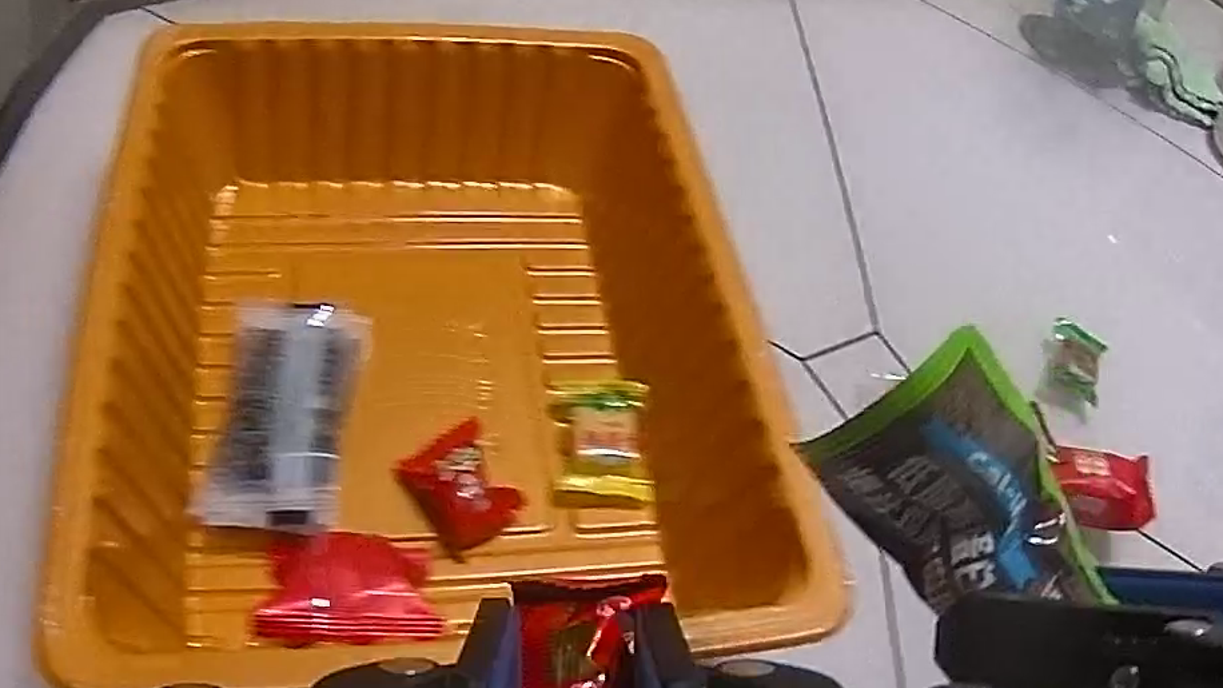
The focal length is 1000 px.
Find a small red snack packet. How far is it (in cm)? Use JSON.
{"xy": [447, 478], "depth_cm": 31.8}
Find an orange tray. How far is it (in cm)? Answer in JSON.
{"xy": [500, 195], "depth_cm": 42.9}
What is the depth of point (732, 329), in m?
0.320
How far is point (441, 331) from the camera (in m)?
0.378
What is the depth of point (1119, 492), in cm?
35.3
